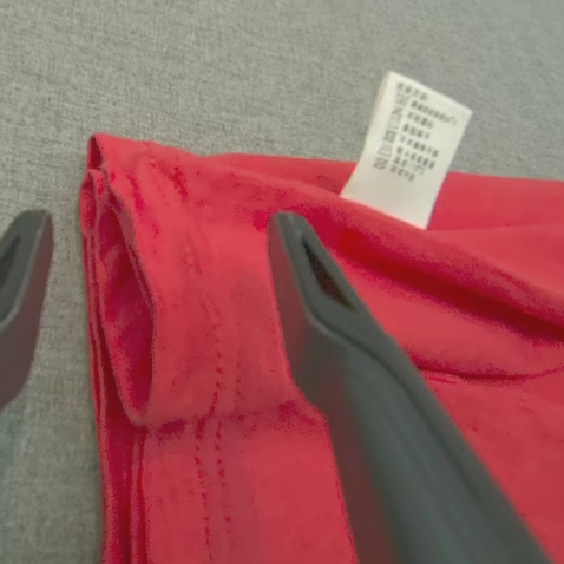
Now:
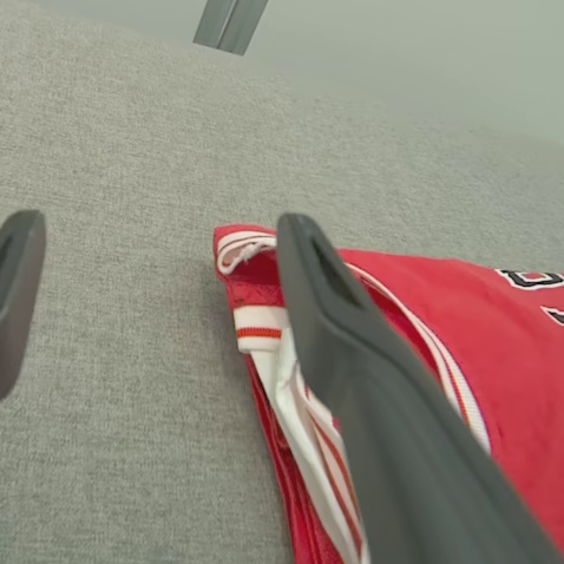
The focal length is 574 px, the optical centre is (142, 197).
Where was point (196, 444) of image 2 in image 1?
hidden
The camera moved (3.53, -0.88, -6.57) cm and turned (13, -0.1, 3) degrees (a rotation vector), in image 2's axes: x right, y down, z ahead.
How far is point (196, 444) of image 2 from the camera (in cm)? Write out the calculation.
Same point in image 1: hidden, so can't triangulate
Depth by eye ~ 19.4 cm
